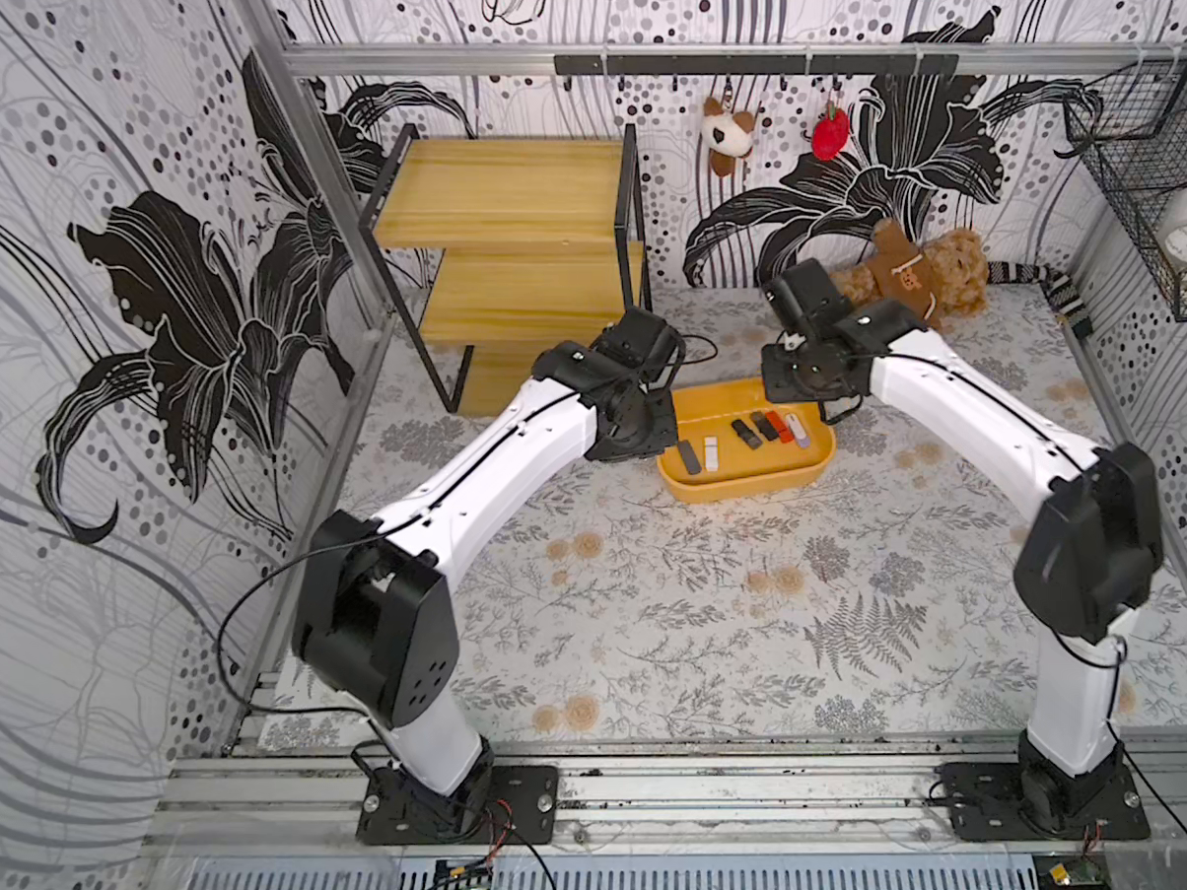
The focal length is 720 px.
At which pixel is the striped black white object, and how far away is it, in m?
(999, 272), 1.223 m
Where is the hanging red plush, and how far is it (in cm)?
(828, 133), 96.1 cm
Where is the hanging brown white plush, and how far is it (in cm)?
(730, 135), 96.1 cm
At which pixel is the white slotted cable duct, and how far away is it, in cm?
(860, 877), 71.2 cm
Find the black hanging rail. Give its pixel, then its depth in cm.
(853, 65), 93.4 cm
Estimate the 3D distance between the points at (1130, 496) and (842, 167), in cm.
71.1
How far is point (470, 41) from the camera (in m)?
0.94
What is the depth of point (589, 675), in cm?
83.9
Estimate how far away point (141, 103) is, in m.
0.72
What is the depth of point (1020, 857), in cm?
72.6
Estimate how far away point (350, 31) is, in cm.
92.3
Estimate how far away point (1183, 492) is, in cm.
99.8
